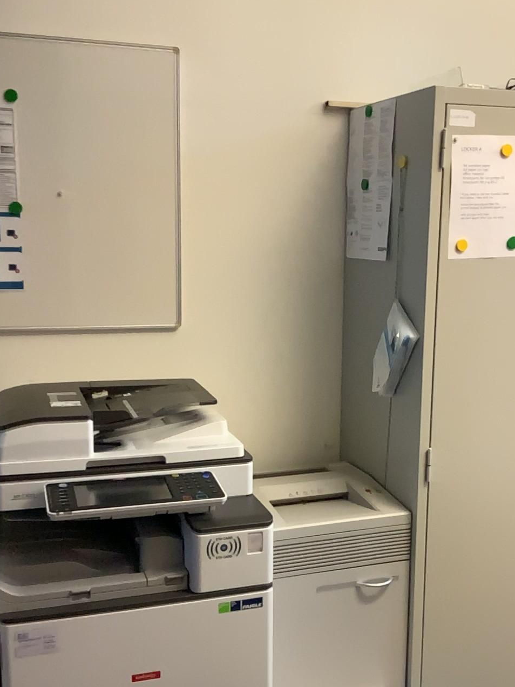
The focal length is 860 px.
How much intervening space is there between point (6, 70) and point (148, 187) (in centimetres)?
45

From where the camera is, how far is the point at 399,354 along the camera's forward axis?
223cm

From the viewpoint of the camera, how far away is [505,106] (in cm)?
216

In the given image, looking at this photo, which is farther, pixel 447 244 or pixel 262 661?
pixel 447 244

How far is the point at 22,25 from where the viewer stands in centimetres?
224

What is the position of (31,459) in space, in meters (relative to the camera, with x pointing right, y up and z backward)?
(-0.50, -0.25, -1.90)

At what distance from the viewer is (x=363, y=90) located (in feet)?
8.46

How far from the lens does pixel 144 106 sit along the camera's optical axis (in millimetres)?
2365

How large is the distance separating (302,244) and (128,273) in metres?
0.53

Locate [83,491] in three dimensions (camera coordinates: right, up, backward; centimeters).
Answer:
(-38, -32, -187)

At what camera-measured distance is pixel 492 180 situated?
217 centimetres

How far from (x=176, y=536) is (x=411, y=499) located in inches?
26.8

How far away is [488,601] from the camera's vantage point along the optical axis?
7.74ft

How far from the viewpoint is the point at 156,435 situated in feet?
6.63

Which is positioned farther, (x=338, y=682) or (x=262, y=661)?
(x=338, y=682)

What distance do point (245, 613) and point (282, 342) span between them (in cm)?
94

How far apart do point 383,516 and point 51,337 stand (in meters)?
1.01

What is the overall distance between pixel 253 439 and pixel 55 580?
2.99ft

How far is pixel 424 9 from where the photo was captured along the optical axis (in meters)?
2.60

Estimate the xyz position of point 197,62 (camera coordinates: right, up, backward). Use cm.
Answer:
(-16, 77, -241)
